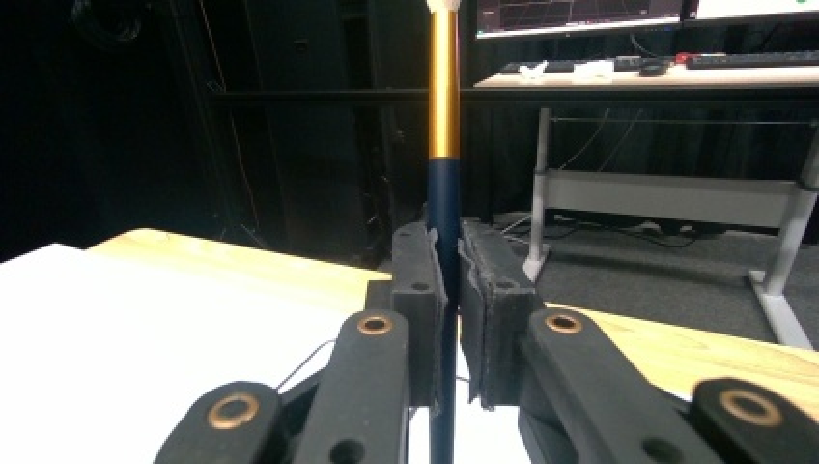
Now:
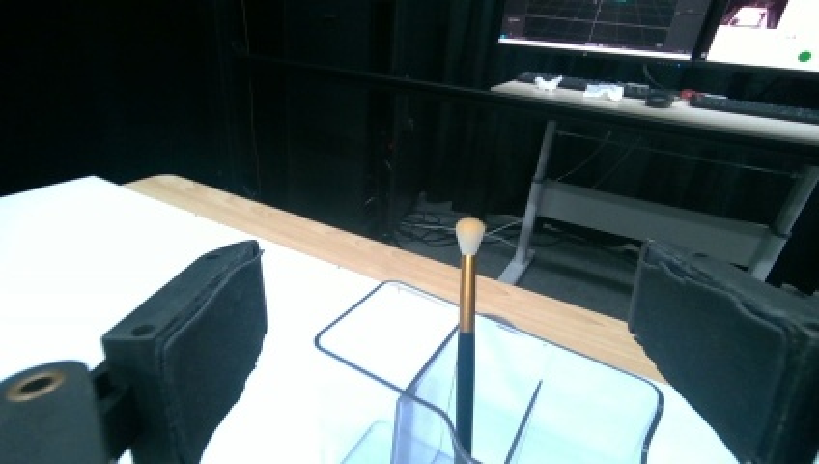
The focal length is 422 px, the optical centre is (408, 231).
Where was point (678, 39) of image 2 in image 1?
[663, 2]
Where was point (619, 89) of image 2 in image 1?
[608, 65]
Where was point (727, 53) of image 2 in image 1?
[717, 7]
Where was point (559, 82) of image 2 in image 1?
[544, 67]
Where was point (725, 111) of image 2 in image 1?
[726, 67]
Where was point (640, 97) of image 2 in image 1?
[633, 69]
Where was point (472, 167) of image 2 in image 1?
[471, 169]
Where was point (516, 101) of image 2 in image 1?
[503, 93]
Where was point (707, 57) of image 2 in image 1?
[697, 15]
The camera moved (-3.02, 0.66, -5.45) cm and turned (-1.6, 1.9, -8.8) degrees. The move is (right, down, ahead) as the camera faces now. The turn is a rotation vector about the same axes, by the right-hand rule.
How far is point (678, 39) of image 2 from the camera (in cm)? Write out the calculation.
Match in image 1: (663, 2)
Lens distortion: small
With the camera's turn undone = (663, 2) rotated by (1.6, -1.9, 8.8) degrees = (680, 32)
Parallax in y = 32 - 39 = -7 px, too small to triangulate
Depth ≈ 128.9 cm
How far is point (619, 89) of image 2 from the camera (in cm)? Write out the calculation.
Match in image 1: (608, 65)
Lens distortion: small
With the camera's turn undone = (608, 65) rotated by (1.6, -1.9, 8.8) degrees = (617, 86)
Parallax in y = 86 - 89 = -3 px, too small to triangulate
Depth ≈ 118.0 cm
